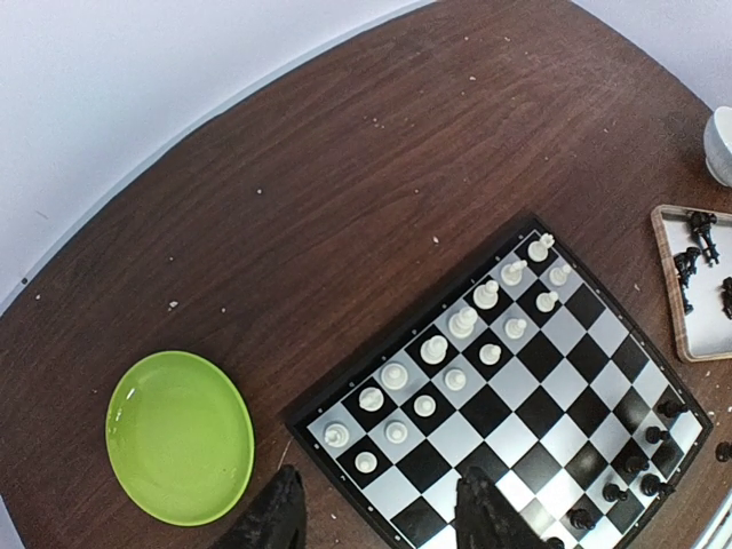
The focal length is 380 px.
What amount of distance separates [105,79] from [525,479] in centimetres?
53.6

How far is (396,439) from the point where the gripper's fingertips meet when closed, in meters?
0.189

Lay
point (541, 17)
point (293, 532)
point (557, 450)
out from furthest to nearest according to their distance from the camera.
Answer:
point (541, 17) > point (557, 450) > point (293, 532)

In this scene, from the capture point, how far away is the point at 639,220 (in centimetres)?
34.1

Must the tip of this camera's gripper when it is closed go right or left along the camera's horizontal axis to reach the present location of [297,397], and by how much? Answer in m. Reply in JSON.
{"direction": "left", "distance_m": 0.065}

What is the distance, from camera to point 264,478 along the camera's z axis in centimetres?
28.0

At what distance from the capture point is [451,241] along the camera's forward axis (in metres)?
0.340

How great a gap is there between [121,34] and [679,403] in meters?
0.635

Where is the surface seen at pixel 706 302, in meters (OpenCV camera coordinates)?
(0.353, 0.018, 0.309)

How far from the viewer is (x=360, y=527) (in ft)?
0.872

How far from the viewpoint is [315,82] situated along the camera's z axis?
412 mm

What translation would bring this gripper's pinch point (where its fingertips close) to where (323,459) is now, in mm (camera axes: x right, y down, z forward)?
(-42, 78, 178)

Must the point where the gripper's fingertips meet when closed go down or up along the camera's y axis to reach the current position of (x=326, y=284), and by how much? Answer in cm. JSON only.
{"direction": "up", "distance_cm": 5.4}

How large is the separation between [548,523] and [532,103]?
1.408ft

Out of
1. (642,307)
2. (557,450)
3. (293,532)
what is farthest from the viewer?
(642,307)

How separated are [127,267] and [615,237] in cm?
50.3

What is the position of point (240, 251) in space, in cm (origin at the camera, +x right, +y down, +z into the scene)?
(-12.7, -3.3, 34.5)

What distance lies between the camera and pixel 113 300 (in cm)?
33.5

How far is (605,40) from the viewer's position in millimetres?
440

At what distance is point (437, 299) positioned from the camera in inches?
12.05

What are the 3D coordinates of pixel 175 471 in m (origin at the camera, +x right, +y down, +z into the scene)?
(-0.175, 0.161, 0.278)

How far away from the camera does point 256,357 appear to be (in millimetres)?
313

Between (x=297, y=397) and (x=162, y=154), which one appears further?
(x=162, y=154)

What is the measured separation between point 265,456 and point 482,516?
0.858 feet

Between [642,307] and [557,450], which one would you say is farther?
[642,307]

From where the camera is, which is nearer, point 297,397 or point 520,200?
point 297,397

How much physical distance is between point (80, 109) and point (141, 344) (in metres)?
0.257
